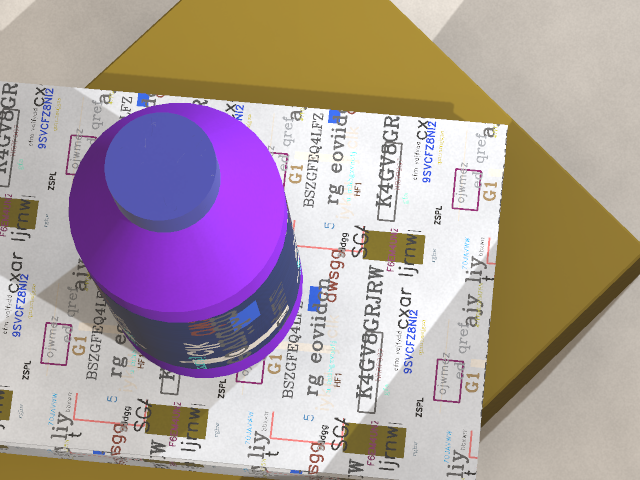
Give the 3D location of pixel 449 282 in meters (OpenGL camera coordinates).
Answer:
(0.041, -0.013, -0.822)

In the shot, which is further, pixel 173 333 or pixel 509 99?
pixel 509 99

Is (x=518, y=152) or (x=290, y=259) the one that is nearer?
(x=290, y=259)

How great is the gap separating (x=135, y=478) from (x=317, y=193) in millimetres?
108

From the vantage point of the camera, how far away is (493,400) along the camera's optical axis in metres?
0.834

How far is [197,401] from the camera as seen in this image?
0.816m

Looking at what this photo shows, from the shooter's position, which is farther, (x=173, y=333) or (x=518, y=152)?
(x=518, y=152)

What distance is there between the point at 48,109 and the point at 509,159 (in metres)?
0.151

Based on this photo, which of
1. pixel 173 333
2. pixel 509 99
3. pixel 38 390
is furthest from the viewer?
pixel 509 99

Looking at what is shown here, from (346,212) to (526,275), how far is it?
0.205 ft

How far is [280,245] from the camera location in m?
0.738

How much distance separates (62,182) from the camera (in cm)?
83.6

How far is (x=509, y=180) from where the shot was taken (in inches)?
33.35

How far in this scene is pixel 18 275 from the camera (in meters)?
0.829

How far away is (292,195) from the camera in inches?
32.73

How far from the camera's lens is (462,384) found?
0.814 metres

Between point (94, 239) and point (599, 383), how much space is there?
0.708ft

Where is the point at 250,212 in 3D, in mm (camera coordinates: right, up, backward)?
(-19, 8, -719)

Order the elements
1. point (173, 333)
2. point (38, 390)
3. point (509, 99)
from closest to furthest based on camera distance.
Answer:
point (173, 333) → point (38, 390) → point (509, 99)

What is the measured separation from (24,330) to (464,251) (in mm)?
142

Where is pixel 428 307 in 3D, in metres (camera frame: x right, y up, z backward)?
(0.034, -0.021, -0.820)

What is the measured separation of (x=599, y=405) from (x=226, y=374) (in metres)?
0.131

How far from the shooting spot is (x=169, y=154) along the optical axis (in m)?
0.694
